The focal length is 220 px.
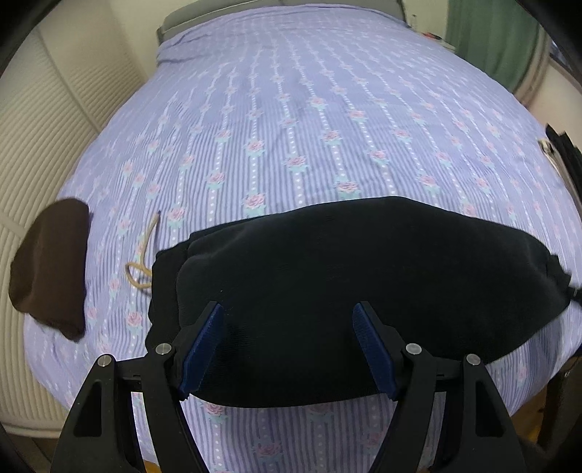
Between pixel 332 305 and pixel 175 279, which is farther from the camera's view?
pixel 175 279

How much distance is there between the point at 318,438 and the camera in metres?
0.145

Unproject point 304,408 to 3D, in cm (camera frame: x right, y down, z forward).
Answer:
(1.4, 14.2, 16.1)

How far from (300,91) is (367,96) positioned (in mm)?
118

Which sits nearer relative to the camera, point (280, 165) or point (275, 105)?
point (280, 165)

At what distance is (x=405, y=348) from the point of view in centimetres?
7.2

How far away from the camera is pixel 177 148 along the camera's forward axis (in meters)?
0.304

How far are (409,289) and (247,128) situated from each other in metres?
0.299

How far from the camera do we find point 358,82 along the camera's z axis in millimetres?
324

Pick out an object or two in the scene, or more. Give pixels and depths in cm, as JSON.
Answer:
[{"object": "bed", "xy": [309, 119], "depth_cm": 28.4}]

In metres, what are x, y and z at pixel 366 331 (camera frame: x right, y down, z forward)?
(0.036, 0.039, 0.095)

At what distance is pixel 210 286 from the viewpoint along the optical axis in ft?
0.483

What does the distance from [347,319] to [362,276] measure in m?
0.028

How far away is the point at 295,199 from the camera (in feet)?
0.761

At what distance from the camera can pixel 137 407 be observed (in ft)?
0.523

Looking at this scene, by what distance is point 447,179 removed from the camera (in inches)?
8.60

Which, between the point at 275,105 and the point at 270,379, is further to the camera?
the point at 275,105
